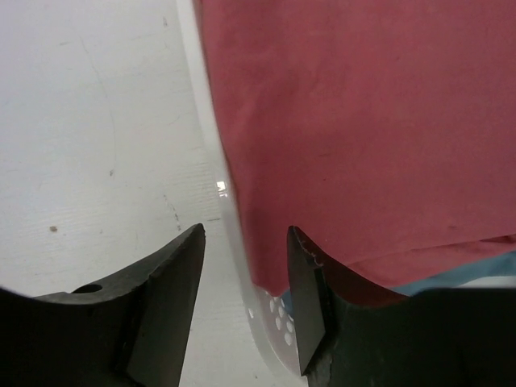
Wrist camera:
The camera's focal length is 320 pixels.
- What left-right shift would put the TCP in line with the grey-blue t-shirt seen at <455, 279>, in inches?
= right 5.3
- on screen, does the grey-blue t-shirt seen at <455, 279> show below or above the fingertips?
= Below.
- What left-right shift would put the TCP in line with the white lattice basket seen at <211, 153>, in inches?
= left 1.3
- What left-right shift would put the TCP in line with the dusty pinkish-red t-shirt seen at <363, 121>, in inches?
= right 2.8
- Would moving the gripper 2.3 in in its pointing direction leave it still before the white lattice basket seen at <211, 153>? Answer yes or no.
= Yes.
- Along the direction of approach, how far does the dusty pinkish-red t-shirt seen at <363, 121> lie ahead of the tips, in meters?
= 0.078
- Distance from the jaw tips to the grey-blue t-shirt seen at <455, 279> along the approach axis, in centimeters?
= 0.7
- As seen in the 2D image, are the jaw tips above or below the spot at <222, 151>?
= Below.
